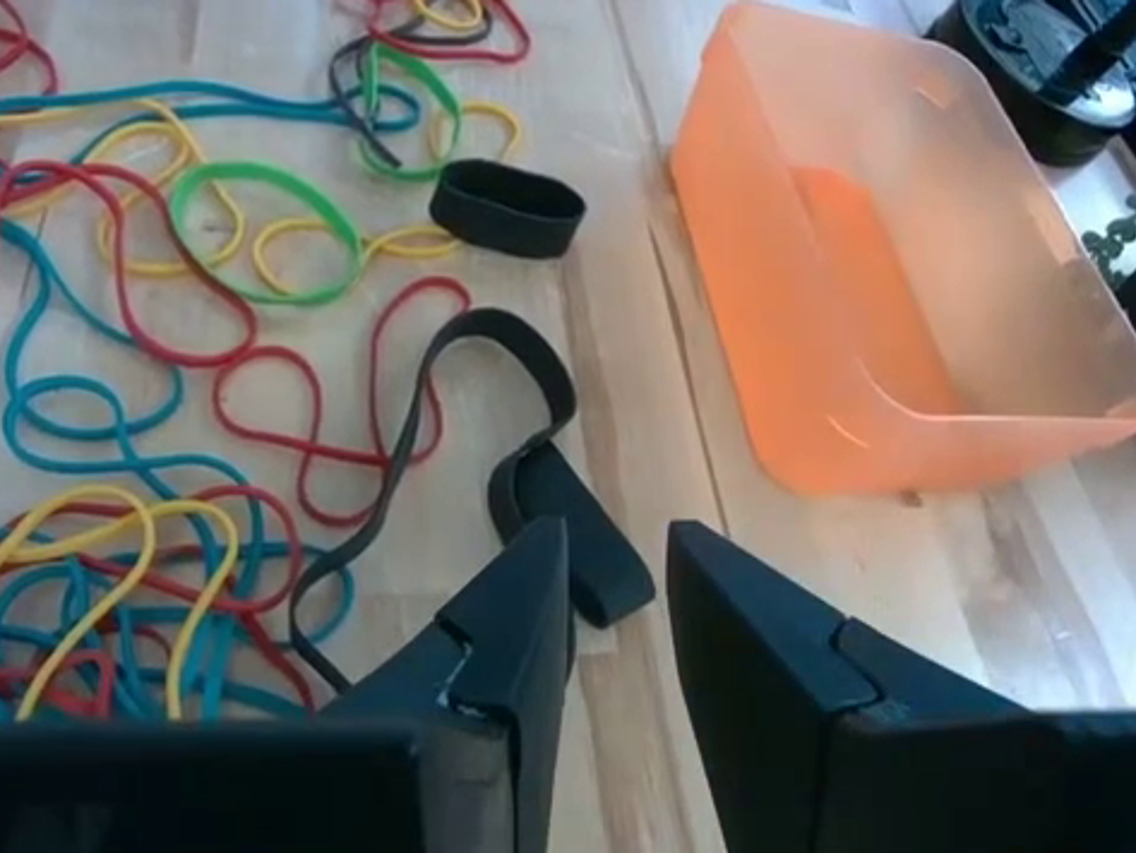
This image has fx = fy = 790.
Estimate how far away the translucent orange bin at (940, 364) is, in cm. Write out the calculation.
True size ≈ 13.8 cm
Opposite edges: (706, 291), (1047, 190)
Size in pixels = √((1047 - 706)² + (291 - 190)²) = 356 px
Distance from the camera = focal length × true size / size in pixels = 790 × 13.8 / 356 = 30.6 cm
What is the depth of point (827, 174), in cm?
37.0
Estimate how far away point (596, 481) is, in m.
0.251
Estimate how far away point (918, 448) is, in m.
0.234
